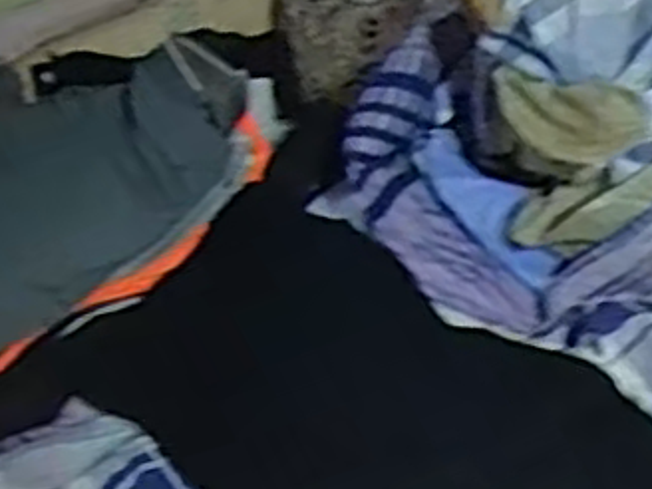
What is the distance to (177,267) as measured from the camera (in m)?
1.033

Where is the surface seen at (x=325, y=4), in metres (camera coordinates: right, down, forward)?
(-0.001, -0.240, 1.186)

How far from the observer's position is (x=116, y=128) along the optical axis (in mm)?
1112

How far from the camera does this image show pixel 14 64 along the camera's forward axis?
1.166 m

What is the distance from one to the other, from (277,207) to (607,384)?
33.8cm

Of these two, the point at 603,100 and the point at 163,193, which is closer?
the point at 603,100

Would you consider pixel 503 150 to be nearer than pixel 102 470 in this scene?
No

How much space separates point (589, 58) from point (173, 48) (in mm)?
449

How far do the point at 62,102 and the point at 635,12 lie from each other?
628mm

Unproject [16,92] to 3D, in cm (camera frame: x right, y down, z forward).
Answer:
(-31.4, -15.5, 118.9)

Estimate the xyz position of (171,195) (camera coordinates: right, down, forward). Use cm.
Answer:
(-13.3, -4.2, 101.6)

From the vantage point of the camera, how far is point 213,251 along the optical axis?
1028 mm

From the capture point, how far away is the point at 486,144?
96.0cm

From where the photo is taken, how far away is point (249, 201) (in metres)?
1.037

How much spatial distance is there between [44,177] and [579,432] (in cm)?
56.3

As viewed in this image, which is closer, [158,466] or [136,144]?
[158,466]

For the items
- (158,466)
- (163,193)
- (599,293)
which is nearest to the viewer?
(158,466)

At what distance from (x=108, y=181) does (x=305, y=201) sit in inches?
7.23

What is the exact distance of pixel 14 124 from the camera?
118.0 centimetres

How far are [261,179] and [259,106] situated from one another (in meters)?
0.216

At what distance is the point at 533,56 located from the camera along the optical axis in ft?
2.756

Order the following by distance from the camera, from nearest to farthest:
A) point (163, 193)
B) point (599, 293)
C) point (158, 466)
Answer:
point (158, 466)
point (599, 293)
point (163, 193)

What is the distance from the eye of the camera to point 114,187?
3.400 feet
